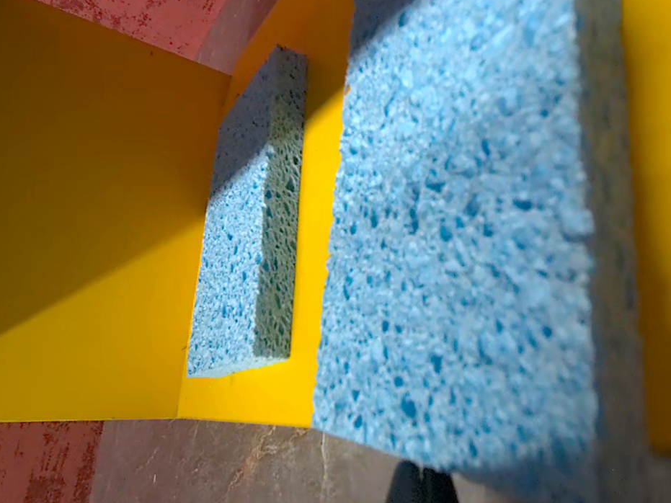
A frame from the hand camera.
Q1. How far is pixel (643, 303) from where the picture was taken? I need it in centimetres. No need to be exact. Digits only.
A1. 7

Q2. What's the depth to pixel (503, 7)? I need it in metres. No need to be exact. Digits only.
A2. 0.08

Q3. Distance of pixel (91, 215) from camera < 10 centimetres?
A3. Nope.

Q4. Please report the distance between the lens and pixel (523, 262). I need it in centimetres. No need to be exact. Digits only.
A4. 7

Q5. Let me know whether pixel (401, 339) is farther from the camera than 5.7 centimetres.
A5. Yep.

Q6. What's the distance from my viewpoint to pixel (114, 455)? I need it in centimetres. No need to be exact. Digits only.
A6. 47

